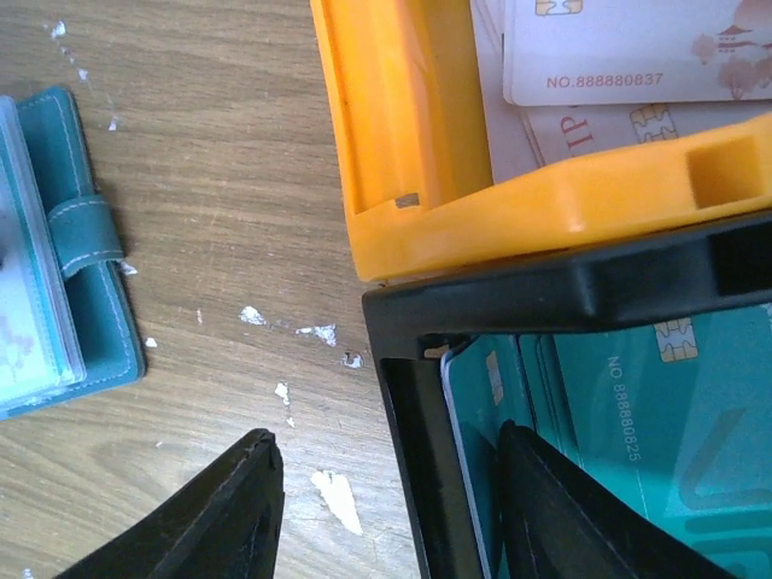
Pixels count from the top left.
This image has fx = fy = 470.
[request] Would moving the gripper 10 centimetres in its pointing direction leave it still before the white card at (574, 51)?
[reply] No.
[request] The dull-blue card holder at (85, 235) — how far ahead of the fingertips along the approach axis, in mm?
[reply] Around 68 millimetres.
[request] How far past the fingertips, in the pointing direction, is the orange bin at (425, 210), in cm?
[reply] Around 1.3 centimetres.
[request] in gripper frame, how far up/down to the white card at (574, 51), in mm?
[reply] Up by 74 millimetres.
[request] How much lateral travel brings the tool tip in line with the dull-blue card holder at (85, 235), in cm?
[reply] Left by 9.6 centimetres.
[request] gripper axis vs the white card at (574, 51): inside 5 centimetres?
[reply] No.
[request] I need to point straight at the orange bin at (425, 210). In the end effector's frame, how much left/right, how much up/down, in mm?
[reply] Right by 6 millimetres; up by 47 millimetres.
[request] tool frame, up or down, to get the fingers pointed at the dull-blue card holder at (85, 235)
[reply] Up.
